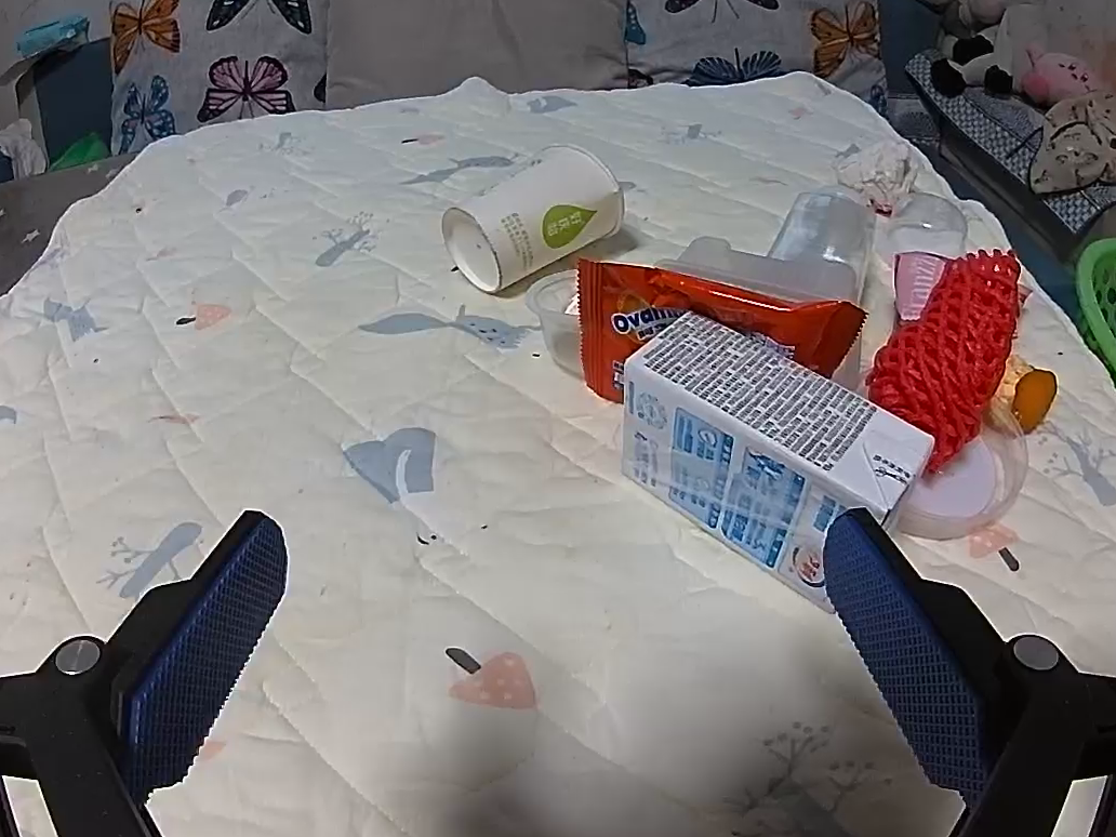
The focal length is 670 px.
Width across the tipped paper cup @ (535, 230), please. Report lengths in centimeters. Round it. ~5 centimeters
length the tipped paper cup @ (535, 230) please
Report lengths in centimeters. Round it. ~11 centimeters
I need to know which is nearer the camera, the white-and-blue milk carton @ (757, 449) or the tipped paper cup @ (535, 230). the white-and-blue milk carton
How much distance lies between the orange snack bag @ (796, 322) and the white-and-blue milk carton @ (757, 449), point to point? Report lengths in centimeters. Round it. ~5 centimeters
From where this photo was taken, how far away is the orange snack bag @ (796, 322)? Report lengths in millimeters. ~227 millimeters
